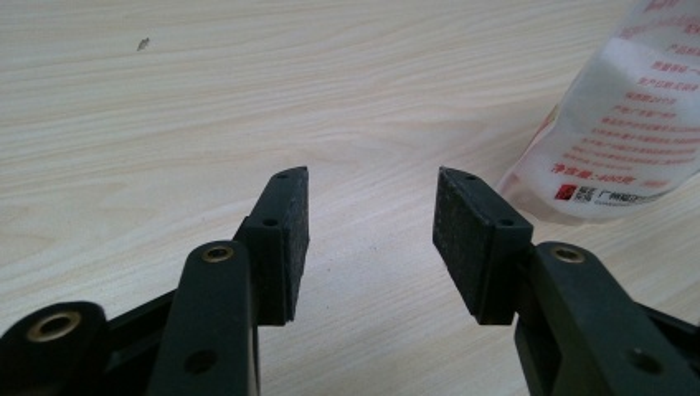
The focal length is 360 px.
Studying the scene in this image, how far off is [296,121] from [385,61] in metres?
0.093

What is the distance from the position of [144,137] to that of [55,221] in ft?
0.195

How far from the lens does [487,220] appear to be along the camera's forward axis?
0.081m

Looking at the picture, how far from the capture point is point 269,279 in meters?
0.081

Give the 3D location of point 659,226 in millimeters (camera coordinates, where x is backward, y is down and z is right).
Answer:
(-199, 16, 174)

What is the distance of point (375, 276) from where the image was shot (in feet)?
0.531

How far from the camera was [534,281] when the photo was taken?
7.4 centimetres

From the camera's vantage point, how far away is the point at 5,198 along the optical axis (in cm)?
16.3

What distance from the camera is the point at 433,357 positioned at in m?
0.143

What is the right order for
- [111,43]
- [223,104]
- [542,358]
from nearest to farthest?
1. [542,358]
2. [223,104]
3. [111,43]

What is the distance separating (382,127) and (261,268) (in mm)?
157

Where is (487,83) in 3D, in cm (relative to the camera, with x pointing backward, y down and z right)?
(-26.3, -8.5, 10.1)

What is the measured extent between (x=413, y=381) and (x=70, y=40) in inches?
11.46

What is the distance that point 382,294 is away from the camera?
0.515 ft

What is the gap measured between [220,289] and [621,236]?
8.38 inches

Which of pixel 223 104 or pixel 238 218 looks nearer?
pixel 238 218

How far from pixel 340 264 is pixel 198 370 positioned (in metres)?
0.115

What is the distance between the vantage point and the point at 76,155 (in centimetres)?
18.2

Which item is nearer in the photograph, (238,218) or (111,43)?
(238,218)

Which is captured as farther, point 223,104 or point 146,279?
point 223,104

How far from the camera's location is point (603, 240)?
18.9 cm

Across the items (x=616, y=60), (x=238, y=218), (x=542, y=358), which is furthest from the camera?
(x=238, y=218)

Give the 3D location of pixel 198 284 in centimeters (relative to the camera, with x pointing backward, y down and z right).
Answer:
(-6.5, 1.6, -2.8)
